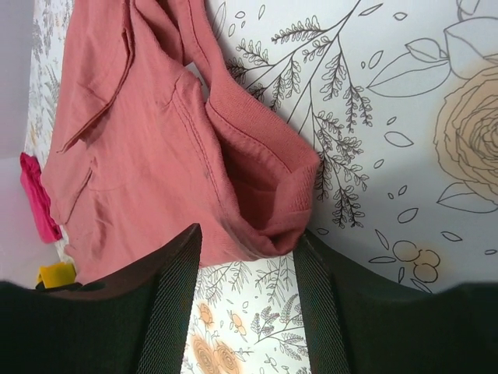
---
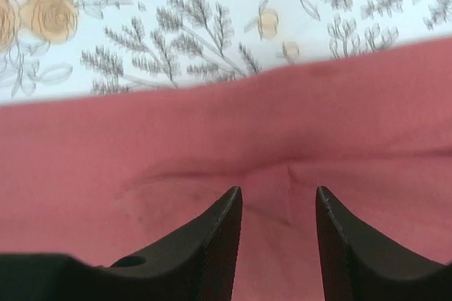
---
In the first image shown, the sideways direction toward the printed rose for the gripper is right.
